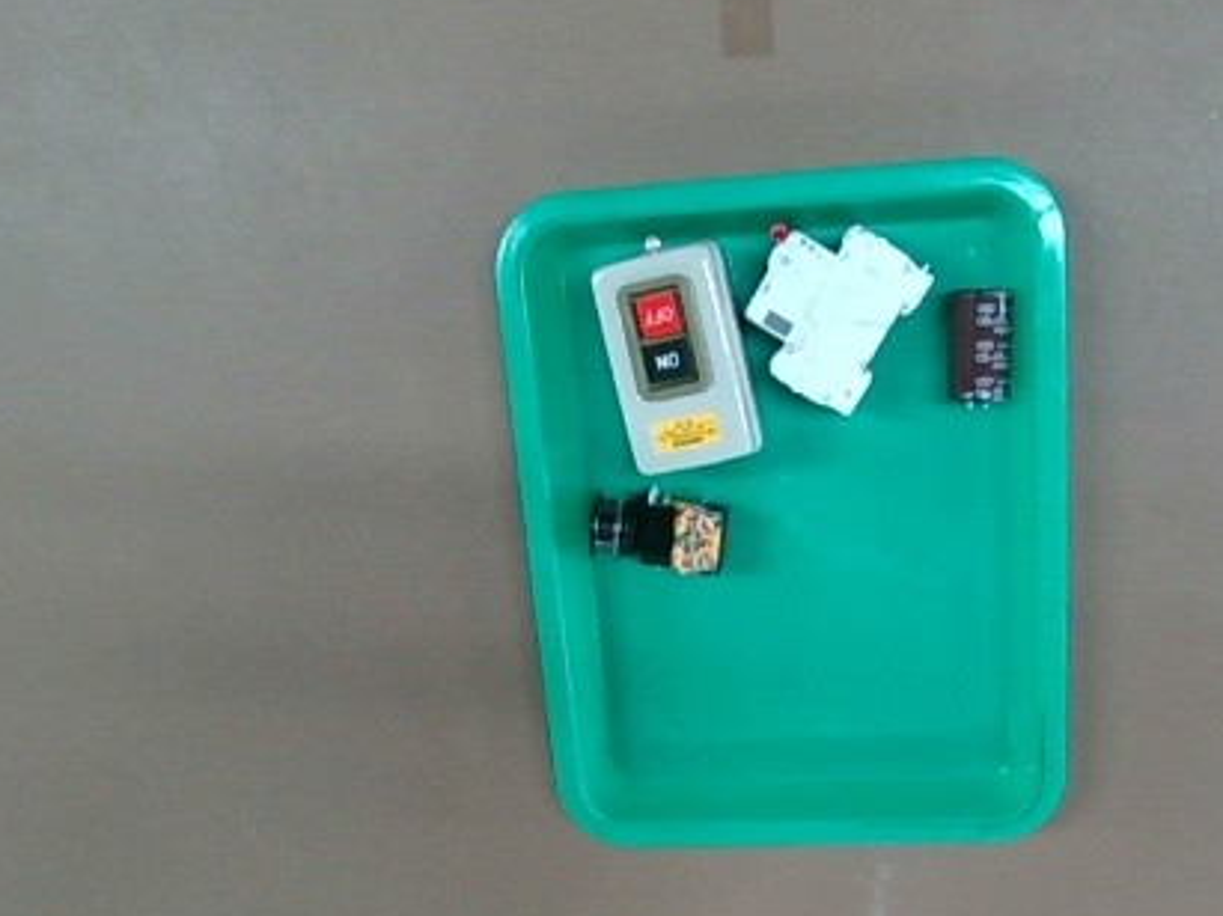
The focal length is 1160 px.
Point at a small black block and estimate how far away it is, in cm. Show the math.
Pixel: (980, 349)
Opposite edges: (980, 289), (980, 405)
Size in the image = 405 - 289 = 116 px
Actual size ~ 5.2 cm
Depth = focal length * actual size / size in the image = 1160 * 5.2 / 116 = 52.0 cm
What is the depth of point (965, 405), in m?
0.556
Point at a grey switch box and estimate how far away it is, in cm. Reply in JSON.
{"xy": [676, 358], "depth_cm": 52.1}
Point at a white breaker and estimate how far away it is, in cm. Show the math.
Pixel: (846, 319)
Opposite edges: (781, 382), (873, 232)
Size in the image = sqrt((873 - 781)**2 + (382 - 232)**2) = 176 px
Actual size ~ 7.8 cm
Depth = focal length * actual size / size in the image = 1160 * 7.8 / 176 = 51.4 cm
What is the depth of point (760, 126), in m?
0.536
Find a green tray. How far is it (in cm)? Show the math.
Pixel: (822, 744)
Opposite edges: (781, 173), (790, 842)
Size in the image = sqrt((790 - 781)**2 + (842 - 173)**2) = 669 px
Actual size ~ 33.2 cm
Depth = focal length * actual size / size in the image = 1160 * 33.2 / 669 = 57.6 cm
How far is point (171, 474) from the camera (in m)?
0.620
